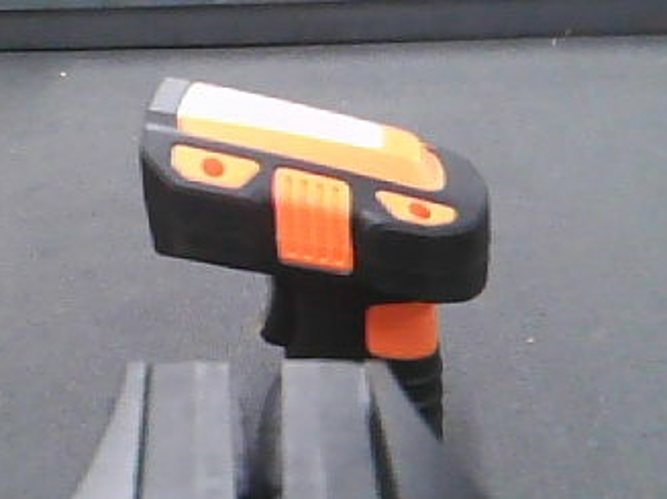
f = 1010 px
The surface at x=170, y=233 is 0.159m above the tabletop.
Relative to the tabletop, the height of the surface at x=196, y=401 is 0.221m.
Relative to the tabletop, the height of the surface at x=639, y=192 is 0.000m.
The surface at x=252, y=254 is 0.152m above the tabletop.
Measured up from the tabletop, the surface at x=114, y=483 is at 0.222m.
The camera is 0.288m above the tabletop.
